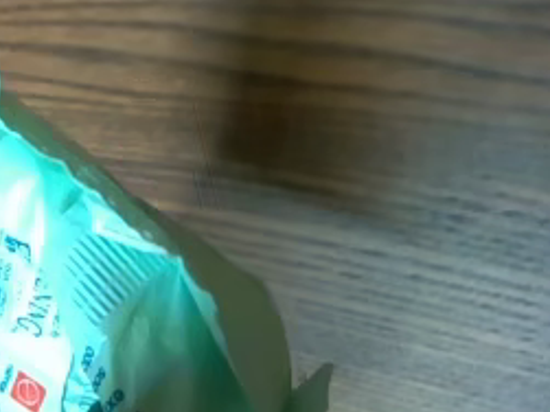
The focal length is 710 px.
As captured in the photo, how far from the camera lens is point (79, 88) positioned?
198 millimetres

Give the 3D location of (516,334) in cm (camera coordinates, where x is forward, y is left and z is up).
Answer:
(18.6, -5.9, -3.2)

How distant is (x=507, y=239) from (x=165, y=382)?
0.379ft

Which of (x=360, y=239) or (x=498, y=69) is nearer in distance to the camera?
(x=498, y=69)

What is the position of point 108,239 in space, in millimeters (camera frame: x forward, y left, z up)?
(90, 22, -4)

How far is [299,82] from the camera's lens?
0.174m

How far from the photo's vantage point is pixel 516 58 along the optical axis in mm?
154

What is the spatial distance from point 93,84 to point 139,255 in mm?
121

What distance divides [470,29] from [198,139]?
0.246 ft

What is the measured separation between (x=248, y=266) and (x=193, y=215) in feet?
0.071

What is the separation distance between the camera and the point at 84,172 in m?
0.096

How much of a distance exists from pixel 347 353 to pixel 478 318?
0.131 ft

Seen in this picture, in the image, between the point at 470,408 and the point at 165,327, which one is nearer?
the point at 165,327

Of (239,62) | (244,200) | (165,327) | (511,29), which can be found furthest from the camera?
(244,200)

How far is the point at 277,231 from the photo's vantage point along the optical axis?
0.648 ft

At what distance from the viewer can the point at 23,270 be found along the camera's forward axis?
3.79 inches

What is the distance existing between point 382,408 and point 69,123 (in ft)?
0.409

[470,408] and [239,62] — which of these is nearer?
[239,62]

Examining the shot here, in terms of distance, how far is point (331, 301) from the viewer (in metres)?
0.202

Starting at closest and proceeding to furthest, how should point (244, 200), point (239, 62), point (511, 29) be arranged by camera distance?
point (511, 29) → point (239, 62) → point (244, 200)

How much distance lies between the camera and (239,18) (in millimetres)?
171

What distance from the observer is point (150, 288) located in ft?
0.283

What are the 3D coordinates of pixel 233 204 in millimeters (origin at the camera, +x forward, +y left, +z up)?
(199, 12, 0)
